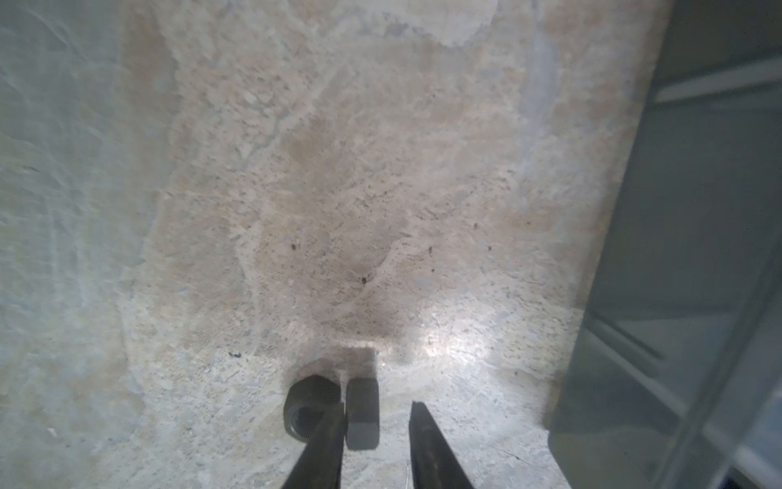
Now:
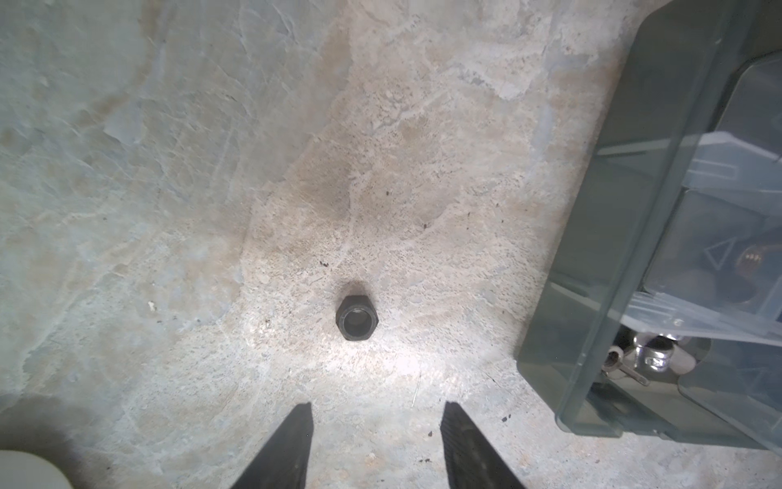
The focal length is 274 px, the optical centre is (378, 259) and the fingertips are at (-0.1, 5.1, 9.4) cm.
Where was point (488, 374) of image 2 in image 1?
[508, 452]
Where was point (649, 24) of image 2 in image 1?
out of view
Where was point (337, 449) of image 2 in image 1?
out of view
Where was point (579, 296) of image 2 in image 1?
[642, 375]
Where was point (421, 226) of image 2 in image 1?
[358, 282]
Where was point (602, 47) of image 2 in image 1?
out of view
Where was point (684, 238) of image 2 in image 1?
out of view
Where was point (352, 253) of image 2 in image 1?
[269, 335]
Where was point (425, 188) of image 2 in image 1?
[350, 227]
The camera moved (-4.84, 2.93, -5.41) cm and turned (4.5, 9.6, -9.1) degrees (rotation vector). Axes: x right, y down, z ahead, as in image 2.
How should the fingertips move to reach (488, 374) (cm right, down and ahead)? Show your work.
In image 1: (508, 452)
Lens distortion: small
With the camera's turn undone = (508, 452) rotated by (-4.5, -9.6, 9.1) degrees = (429, 489)
Shift in y = 489 - 374 = 115 px
Pixels from centre = 489 - 259 = 230 px
Depth = (focal length · move down - pixels from centre · move ahead) / shift = (274 · 2.93 - 230 · (-5.41)) / 115 = (802.82 - (-1244.3)) / 115 = 2047.12 / 115 = 17.8 cm
Right of the camera ≈ 7.2 cm
Down from the camera ≈ 7.0 cm
Offset = (right, down, depth) - fingertips = (7.2, 7.0, 17.8) - (-0.1, 5.1, 9.4) = (7.3, 1.9, 8.4) cm
Is that point where the fingertips would close? no
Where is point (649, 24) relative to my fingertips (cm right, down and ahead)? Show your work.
In image 1: out of view, so can't triangulate
Estimated depth ≈ 13.3 cm
Right of the camera ≈ 13.1 cm
Down from the camera ≈ -10.7 cm
Offset = (right, down, depth) - fingertips = (13.1, -10.7, 13.3) - (-0.1, 5.1, 9.4) = (13.2, -15.8, 3.9) cm
Is that point where the fingertips would close? no
